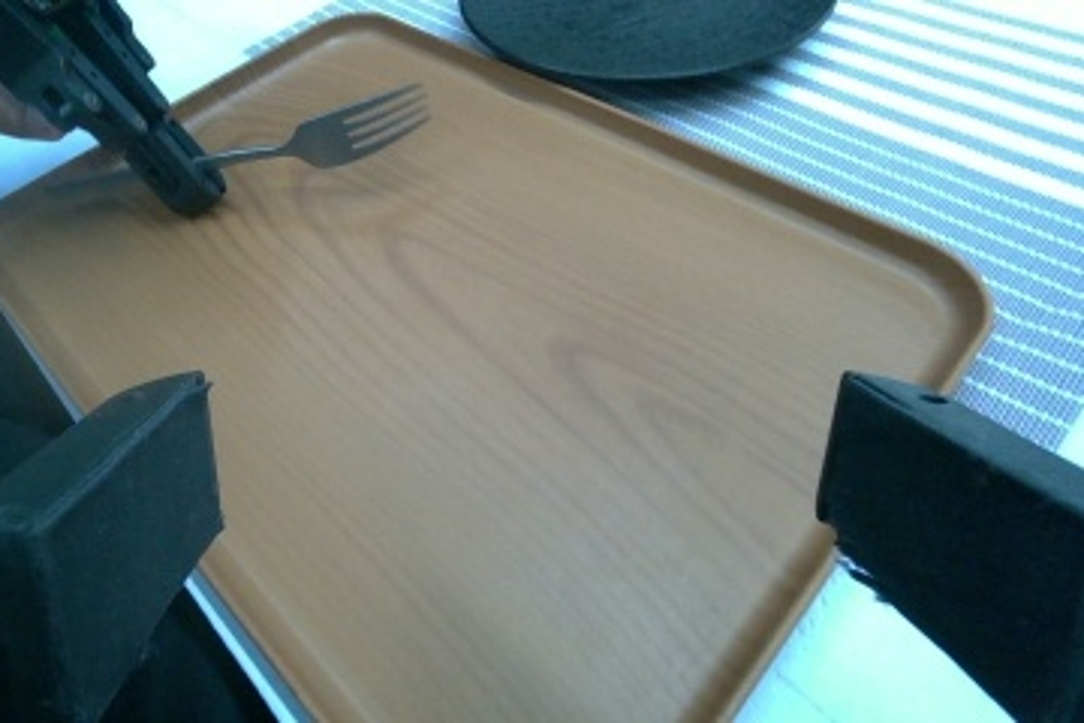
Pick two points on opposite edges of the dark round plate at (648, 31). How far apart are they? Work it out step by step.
Physical size ≈ 16.3 cm
Edge pixels: (483, 40), (802, 40)
Size in pixels = 802 - 483 = 319 px
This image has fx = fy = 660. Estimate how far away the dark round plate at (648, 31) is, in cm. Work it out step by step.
Depth = focal length * physical size / size in pixels = 660 * 16.3 / 319 = 33.7 cm
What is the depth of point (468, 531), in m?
0.21
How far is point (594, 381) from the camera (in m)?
0.24
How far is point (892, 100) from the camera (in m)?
0.32
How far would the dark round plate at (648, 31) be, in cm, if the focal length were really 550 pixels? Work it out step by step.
Depth = focal length * physical size / size in pixels = 550 * 16.3 / 319 = 28.1 cm
